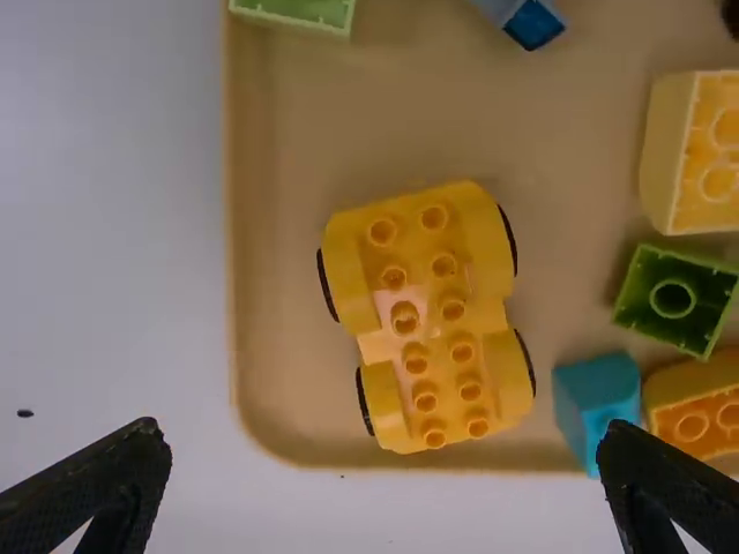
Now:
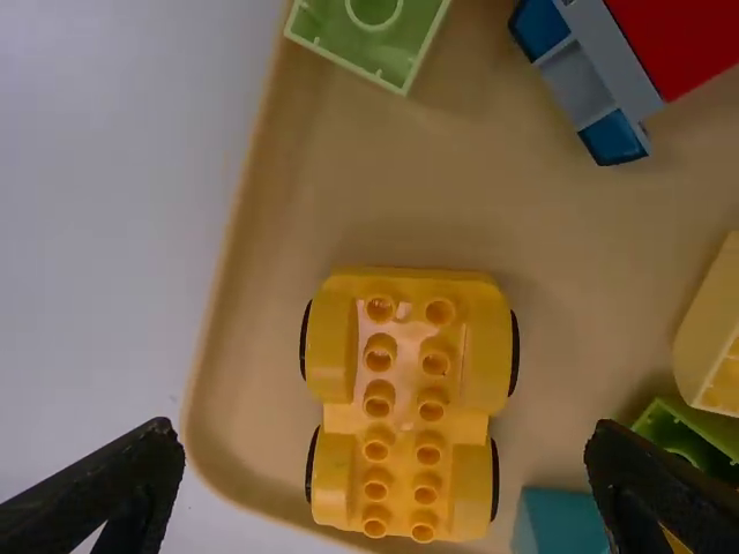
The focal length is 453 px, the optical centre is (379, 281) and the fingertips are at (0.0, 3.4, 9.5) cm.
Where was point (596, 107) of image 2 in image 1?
[511, 1]
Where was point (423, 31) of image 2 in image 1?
out of view
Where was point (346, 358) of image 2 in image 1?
[367, 287]
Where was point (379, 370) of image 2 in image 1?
[397, 290]
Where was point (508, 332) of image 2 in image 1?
[499, 220]
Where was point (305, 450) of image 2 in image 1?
[353, 393]
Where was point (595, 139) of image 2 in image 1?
[519, 28]
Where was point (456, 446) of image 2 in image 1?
[484, 336]
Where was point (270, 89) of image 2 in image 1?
[227, 67]
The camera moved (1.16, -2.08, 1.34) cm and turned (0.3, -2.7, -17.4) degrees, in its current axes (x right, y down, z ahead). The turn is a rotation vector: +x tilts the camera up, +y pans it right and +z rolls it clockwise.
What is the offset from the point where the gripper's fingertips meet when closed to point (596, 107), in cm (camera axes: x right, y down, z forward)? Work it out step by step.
In image 1: (511, 1)
Lens distortion: small
Corrected for the turn = (511, 1) rotated by (-0.3, 2.7, 17.4) degrees = (613, 55)
Shift in y = 55 - 107 = -52 px
Pixels from centre = 55 - 281 = -226 px
Depth = (focal length * move down - pixels from centre * move ahead) / shift = (453 * (-2.08) - (-226) * 1.34) / (-52) = (-942.24 - (-302.84)) / (-52) = -639.4 / (-52) = 12.3 cm
Right of the camera = (x - centre x) * depth / focal length = (596 - 379) * 12.3 / 453 = 5.9 cm
Down from the camera = (y - centre y) * depth / focal length = (107 - 281) * 12.3 / 453 = -4.7 cm
From the fingertips = (right, down, depth) - fingertips = (5.9, -4.7, 12.3) - (0.0, 3.4, 9.5) = (5.9, -8.1, 2.8) cm
Would the fingertips close on that exact spot? no
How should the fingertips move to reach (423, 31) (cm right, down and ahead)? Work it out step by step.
In image 1: out of view, so can't triangulate
Depth: about 10.8 cm
Right of the camera = (x - centre x) * depth / focal length = (423 - 379) * 10.8 / 453 = 1.0 cm
Down from the camera = (y - centre y) * depth / focal length = (31 - 281) * 10.8 / 453 = -6.0 cm
From the fingertips = (right, down, depth) - fingertips = (1.0, -6.0, 10.8) - (0.0, 3.4, 9.5) = (1.0, -9.4, 1.3) cm
Would the fingertips close on that exact spot? no
